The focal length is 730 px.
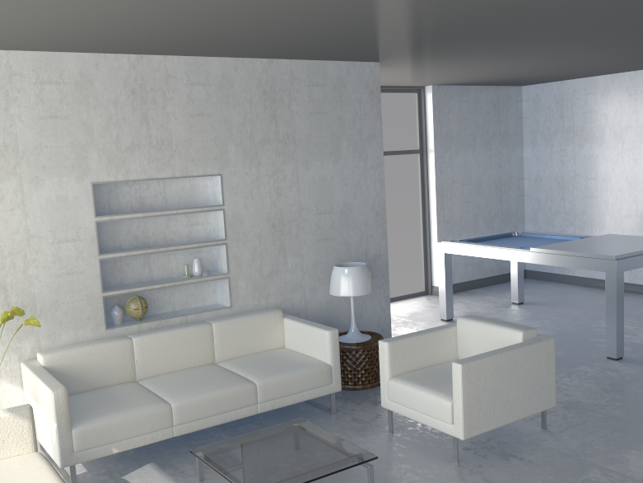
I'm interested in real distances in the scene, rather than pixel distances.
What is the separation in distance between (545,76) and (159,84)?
478 centimetres

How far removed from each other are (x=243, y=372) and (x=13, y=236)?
167 cm

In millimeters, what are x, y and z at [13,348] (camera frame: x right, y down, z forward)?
(-1929, 669, 4629)

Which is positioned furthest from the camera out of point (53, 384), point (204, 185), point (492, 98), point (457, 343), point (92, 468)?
point (492, 98)

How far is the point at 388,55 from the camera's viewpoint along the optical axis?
5635mm

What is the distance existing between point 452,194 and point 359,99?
3176 mm

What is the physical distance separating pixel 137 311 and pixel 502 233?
425cm

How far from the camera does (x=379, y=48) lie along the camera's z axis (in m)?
5.20

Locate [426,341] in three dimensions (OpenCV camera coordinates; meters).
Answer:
(0.68, 0.65, 4.71)

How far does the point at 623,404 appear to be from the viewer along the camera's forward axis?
4855 millimetres

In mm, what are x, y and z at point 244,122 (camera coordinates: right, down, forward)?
(-561, -873, 5397)

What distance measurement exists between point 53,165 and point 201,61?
1.26 metres

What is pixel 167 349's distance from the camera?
16.2 ft

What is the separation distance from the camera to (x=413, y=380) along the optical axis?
14.5 ft

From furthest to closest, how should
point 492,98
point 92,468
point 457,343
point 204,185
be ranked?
point 492,98
point 204,185
point 457,343
point 92,468

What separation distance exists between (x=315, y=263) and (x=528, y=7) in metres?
2.64

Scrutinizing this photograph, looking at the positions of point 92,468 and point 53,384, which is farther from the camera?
point 92,468

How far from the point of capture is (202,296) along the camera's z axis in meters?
5.54

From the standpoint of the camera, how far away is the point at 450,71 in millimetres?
7033

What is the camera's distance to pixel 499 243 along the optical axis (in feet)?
24.0

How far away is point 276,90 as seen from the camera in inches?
217

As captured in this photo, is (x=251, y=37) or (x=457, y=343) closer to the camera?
(x=251, y=37)

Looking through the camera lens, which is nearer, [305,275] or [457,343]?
[457,343]
